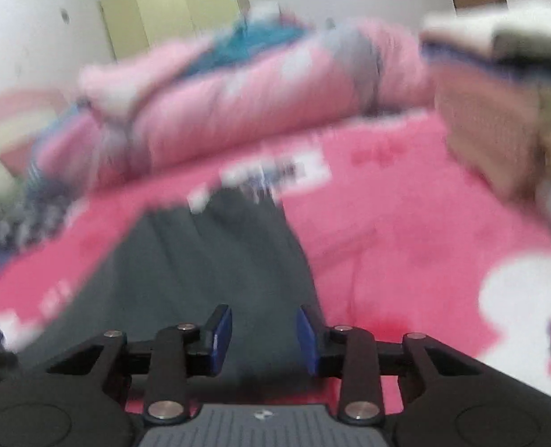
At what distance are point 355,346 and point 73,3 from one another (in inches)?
102.81

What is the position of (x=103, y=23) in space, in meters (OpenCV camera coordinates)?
(-1.266, -1.521, 1.919)

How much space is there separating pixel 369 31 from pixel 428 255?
0.707 metres

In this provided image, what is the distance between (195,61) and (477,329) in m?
0.906

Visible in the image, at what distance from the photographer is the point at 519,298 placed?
7.55 inches

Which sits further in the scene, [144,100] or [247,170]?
[144,100]

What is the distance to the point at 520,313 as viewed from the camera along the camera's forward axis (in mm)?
179

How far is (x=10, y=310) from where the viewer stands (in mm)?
353

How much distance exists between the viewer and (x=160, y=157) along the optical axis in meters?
0.778

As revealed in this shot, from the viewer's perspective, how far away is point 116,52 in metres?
2.102

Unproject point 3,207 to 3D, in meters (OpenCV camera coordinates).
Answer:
(-0.961, -0.069, 0.888)

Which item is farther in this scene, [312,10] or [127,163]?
[312,10]

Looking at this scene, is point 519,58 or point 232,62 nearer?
point 519,58

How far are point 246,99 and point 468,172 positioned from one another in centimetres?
51.3

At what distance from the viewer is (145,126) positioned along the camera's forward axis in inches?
29.22

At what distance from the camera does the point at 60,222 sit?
2.325 feet

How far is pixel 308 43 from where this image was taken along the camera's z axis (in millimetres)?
750
